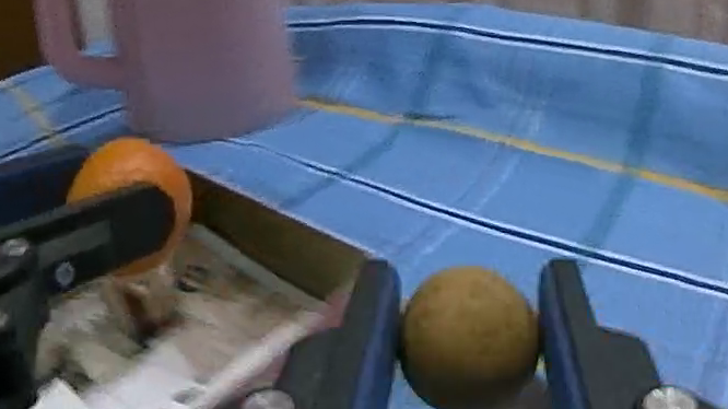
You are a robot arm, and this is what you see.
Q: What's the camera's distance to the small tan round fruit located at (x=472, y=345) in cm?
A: 10.5
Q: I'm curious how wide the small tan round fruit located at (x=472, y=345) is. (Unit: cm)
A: 2.5
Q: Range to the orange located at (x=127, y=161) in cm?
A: 16.4
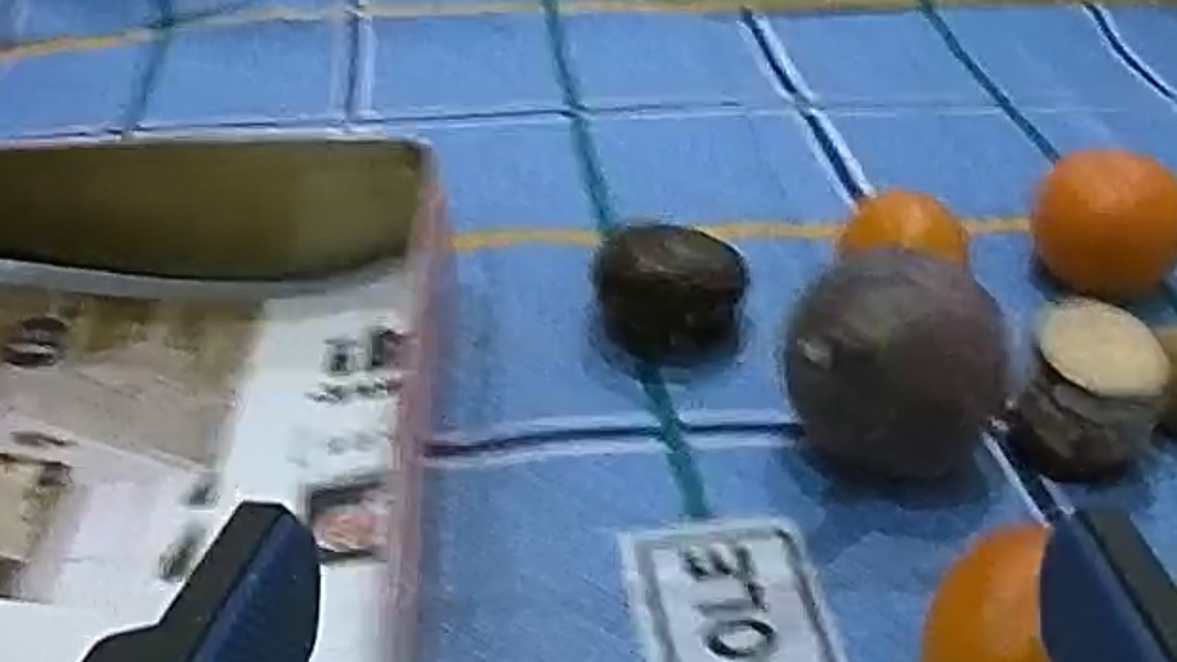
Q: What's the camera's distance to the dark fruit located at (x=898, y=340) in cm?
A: 23.2
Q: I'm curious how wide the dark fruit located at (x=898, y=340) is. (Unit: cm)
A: 4.7
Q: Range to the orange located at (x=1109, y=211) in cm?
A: 30.3
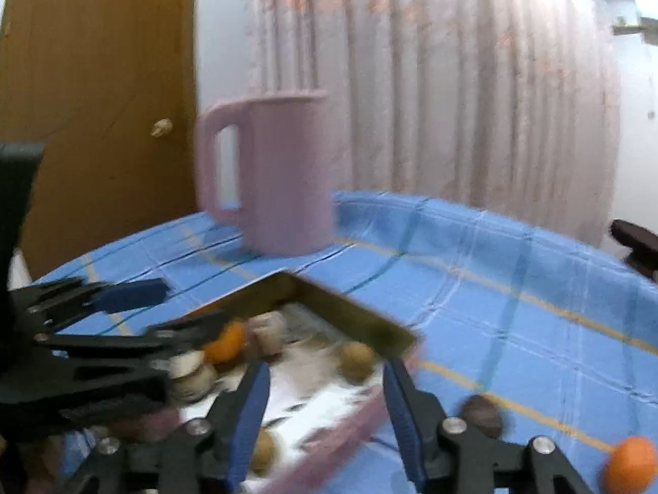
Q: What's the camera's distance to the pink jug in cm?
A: 39.0
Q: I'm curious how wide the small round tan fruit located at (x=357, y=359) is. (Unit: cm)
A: 2.6
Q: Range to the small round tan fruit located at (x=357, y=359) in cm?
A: 21.3
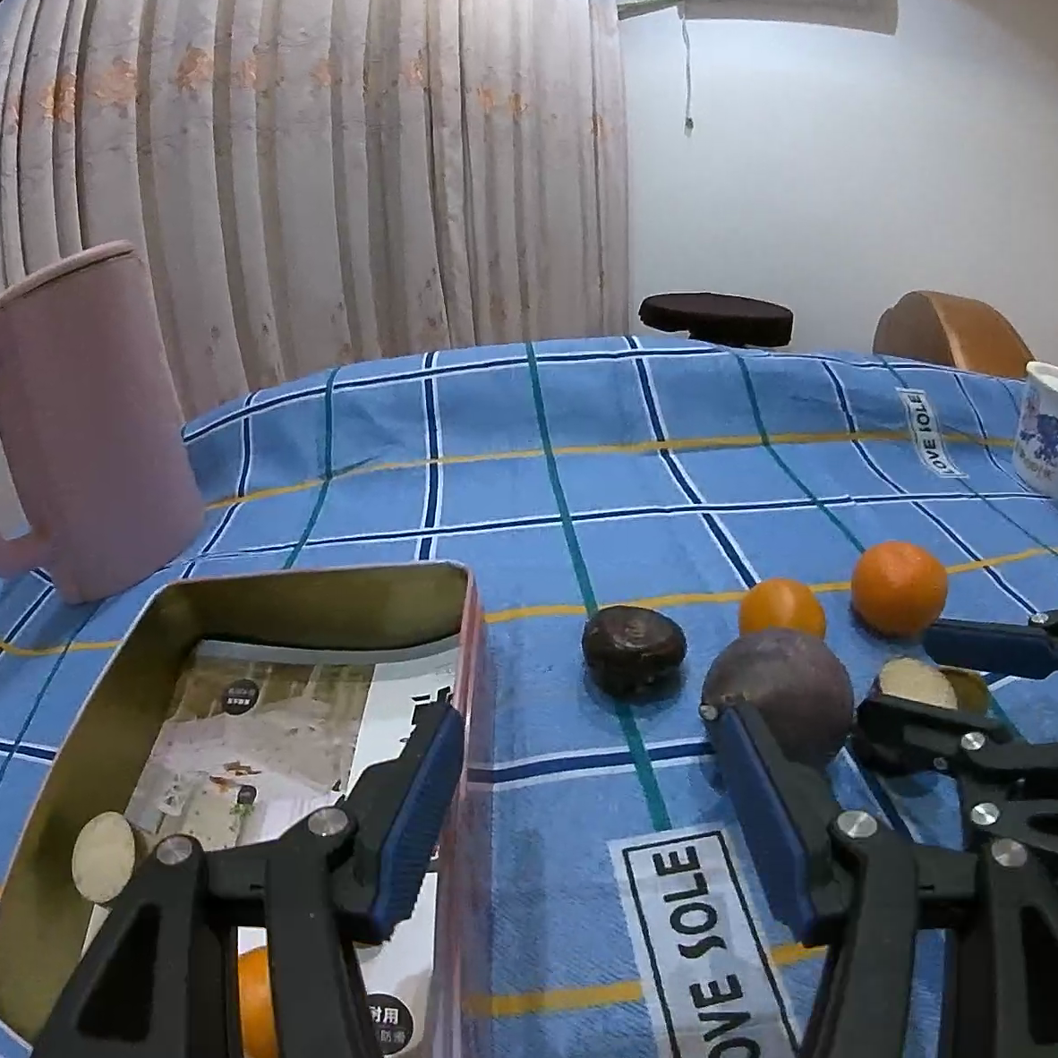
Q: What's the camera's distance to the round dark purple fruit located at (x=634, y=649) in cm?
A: 19.2
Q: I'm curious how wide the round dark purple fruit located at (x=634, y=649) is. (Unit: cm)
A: 3.8
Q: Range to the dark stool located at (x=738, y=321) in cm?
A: 184.7
